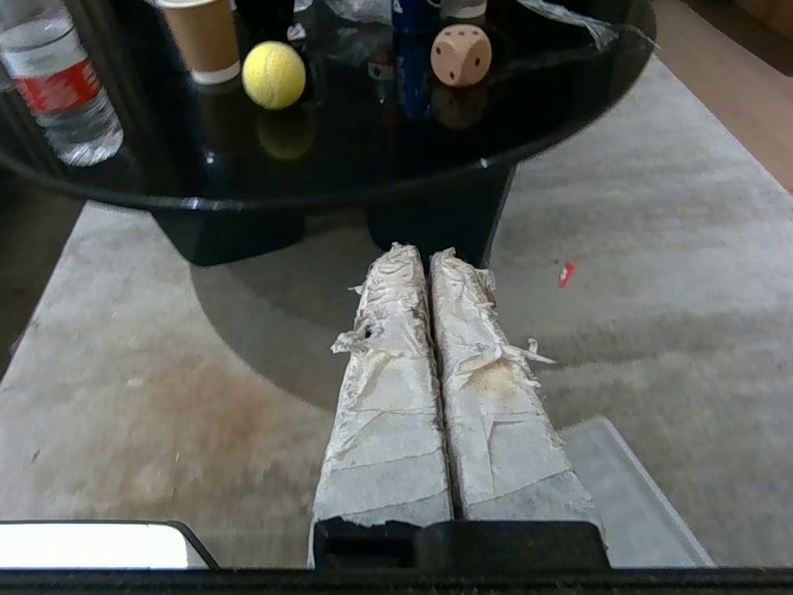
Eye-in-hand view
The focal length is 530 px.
Operator: Would a robot be mistaken if it reported that the yellow-green tennis ball appears left of the die at (462,42) in the camera image?
Robot: no
Operator: Asked to hand over the left-hand one of the two as seen in the picture, which would you give, the die at (462,42) or the yellow-green tennis ball?
Robot: the yellow-green tennis ball
